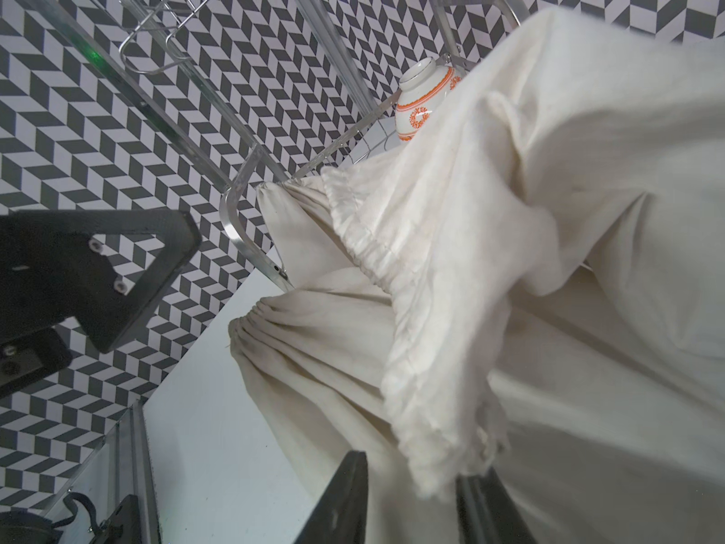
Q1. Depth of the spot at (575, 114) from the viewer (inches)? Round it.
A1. 3 in

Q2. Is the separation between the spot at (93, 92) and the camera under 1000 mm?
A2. yes

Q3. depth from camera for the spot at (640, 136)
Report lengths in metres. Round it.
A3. 0.07 m

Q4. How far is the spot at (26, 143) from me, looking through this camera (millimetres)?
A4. 475 mm

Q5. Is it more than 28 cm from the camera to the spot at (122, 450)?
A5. yes

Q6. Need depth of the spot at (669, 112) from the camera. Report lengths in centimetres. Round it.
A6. 6 cm

